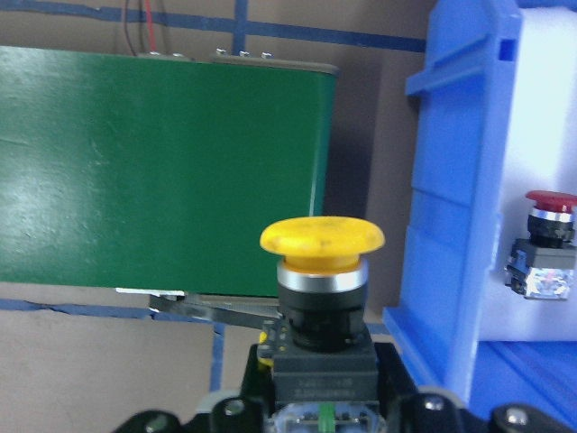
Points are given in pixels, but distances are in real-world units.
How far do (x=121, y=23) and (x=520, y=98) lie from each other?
1.007 feet

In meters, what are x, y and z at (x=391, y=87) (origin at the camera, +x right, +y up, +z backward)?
(0.081, 0.103, -0.335)

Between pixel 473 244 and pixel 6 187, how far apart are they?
281 mm

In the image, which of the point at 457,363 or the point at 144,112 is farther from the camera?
the point at 144,112

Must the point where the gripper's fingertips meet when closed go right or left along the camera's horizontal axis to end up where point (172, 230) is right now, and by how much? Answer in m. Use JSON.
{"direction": "left", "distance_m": 0.089}

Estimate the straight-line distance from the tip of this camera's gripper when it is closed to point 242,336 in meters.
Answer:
0.218

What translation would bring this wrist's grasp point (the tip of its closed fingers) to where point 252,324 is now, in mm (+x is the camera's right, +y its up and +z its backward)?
(-38, -18, -136)

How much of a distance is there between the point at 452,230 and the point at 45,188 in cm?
25.7

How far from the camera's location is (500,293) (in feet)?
1.107

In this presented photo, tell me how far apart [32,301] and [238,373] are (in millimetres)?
185

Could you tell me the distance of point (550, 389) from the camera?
0.283 m

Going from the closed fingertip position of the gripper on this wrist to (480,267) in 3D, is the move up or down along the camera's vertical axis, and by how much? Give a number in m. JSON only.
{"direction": "up", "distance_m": 0.031}

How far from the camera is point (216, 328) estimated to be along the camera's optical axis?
0.364m

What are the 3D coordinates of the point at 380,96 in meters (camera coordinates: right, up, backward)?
(0.072, 0.096, -0.336)

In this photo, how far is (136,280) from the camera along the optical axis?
279 mm

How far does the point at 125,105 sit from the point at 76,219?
0.080 metres

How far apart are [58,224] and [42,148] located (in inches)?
1.92

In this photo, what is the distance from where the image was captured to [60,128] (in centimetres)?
26.2

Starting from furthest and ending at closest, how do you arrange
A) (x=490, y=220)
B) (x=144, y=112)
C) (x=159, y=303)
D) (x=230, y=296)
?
(x=159, y=303), (x=230, y=296), (x=144, y=112), (x=490, y=220)

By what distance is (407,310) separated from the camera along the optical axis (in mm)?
335

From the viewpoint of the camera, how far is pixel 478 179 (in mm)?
210

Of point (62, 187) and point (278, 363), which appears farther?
point (62, 187)

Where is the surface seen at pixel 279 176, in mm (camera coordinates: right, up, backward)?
(-7, 26, -272)

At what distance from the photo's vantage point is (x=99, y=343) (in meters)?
0.361

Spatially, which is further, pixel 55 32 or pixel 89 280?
pixel 55 32

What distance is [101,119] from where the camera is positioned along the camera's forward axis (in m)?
0.262

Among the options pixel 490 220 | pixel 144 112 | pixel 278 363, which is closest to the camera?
pixel 278 363
